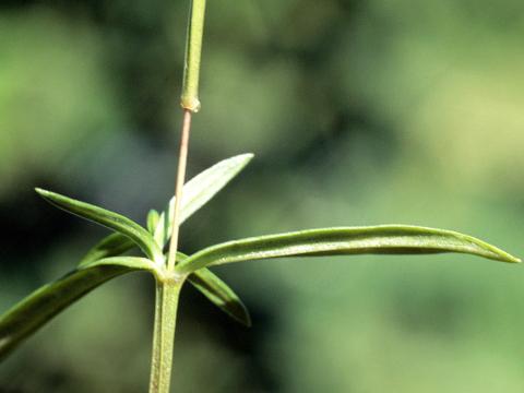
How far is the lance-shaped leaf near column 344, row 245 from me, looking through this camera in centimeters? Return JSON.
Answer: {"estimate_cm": 11.5}
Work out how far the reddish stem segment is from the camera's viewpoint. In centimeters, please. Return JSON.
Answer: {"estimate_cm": 11.2}
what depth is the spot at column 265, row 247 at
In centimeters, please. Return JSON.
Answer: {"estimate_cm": 11.5}
